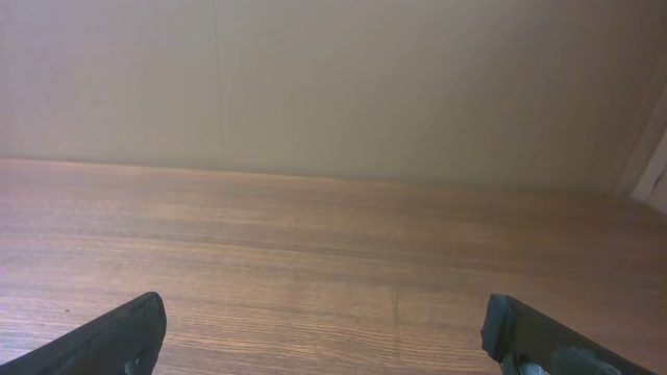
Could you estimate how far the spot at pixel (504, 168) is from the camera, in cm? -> 62.1 centimetres
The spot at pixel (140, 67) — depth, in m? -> 0.576 metres
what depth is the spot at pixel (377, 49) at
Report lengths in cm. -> 54.4 centimetres
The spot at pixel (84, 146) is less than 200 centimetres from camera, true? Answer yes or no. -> yes
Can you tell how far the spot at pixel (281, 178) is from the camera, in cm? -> 62.3 centimetres
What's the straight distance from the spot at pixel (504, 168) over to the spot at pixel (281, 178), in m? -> 0.412 metres
